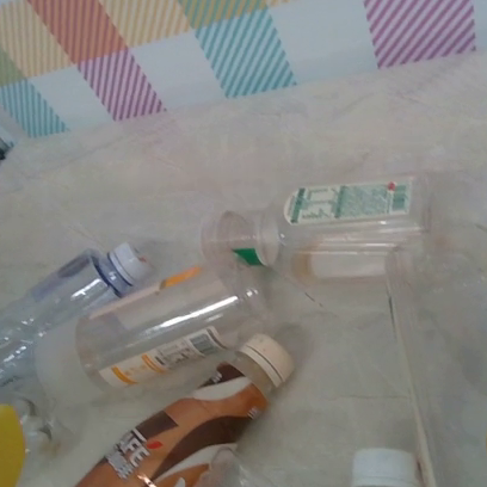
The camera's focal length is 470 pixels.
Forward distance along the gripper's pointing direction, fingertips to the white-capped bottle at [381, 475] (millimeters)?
69 millimeters.
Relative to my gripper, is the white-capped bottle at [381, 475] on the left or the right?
Right.
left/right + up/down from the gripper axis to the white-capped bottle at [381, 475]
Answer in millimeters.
Right: 56 millimeters / down: 103 millimeters.
